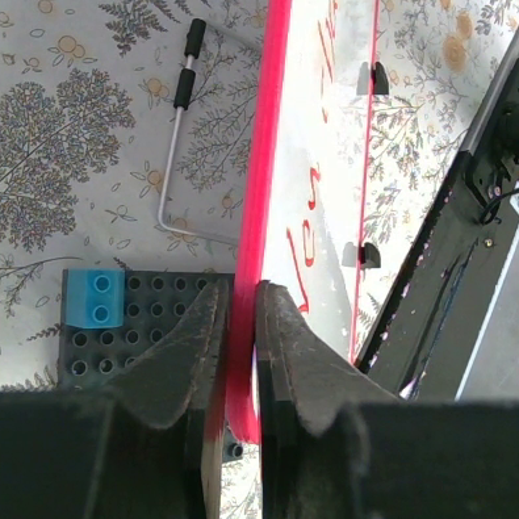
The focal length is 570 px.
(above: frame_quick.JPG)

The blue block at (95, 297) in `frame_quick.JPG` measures 1.3 inches across.
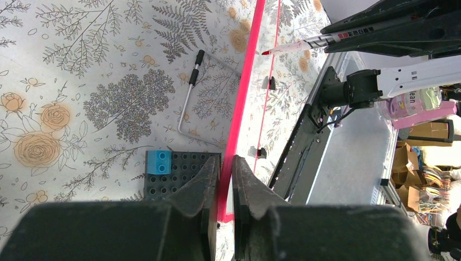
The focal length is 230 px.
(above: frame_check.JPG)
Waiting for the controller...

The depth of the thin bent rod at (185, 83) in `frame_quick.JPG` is 14.9 inches.
